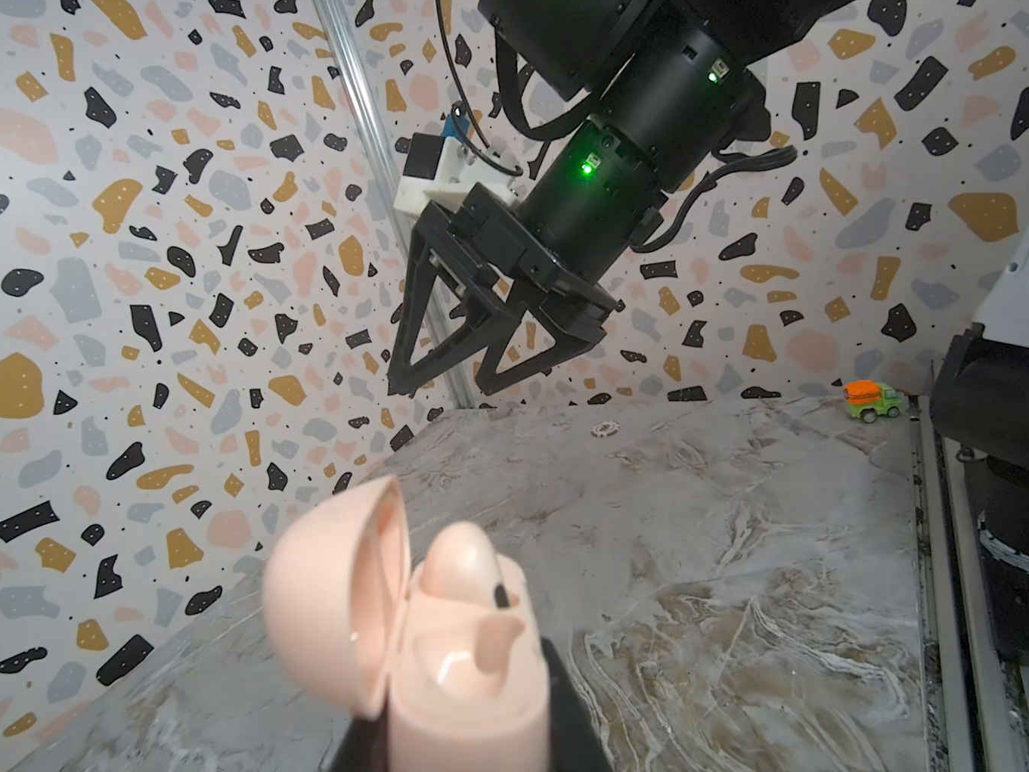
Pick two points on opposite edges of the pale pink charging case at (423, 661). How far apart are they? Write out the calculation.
Physical size ≈ 3.3 cm
Opposite edges: (357, 715), (525, 579)
Apparent size = sqrt((525 - 357)^2 + (715 - 579)^2) = 216 px
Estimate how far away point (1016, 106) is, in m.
0.50
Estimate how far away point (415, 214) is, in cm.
31.4
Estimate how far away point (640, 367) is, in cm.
82.9
